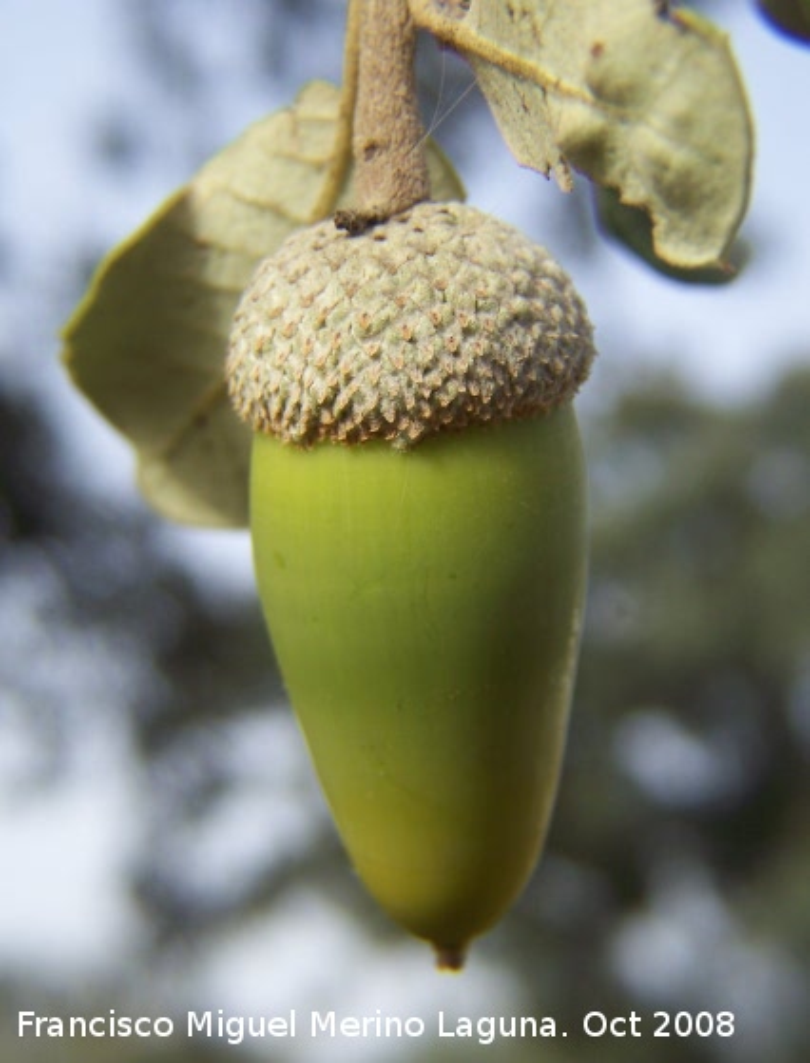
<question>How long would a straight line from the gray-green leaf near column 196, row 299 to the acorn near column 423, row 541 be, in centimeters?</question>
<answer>2.5cm</answer>
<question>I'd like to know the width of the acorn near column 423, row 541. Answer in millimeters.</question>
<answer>14mm</answer>
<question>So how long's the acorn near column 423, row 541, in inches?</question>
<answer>1.3in</answer>
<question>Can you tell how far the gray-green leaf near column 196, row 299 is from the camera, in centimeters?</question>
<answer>9.9cm</answer>
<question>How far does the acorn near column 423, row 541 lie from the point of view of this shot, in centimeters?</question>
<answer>8.0cm</answer>
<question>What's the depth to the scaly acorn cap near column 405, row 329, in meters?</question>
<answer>0.079m</answer>
